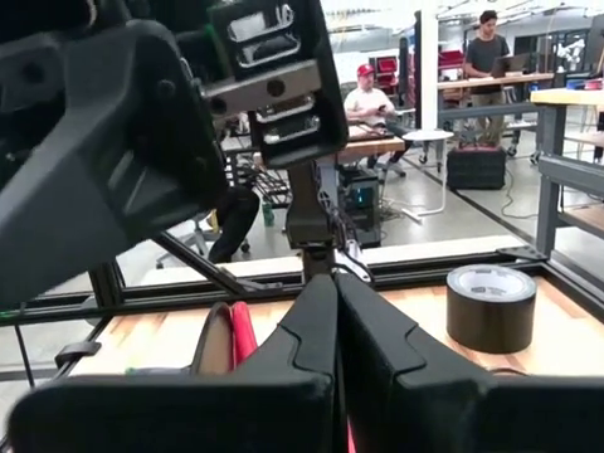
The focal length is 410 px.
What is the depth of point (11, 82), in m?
0.128
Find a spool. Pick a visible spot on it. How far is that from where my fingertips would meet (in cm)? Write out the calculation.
Where the fingertips would meet: at (334, 291), depth ≈ 10.9 cm
Spool: at (491, 290), depth ≈ 50.5 cm
Ahead = object depth - fingertip depth = 50.5 - 10.9 = 39.6 cm
Right of the fingertips ≈ 23.4 cm
Down from the fingertips ≈ 6.6 cm
Total distance = √(ahead² + right² + down²) = √(39.6² + 23.4² + 6.6²) = 46.5 cm
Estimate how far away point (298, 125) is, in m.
0.154
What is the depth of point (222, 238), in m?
2.512
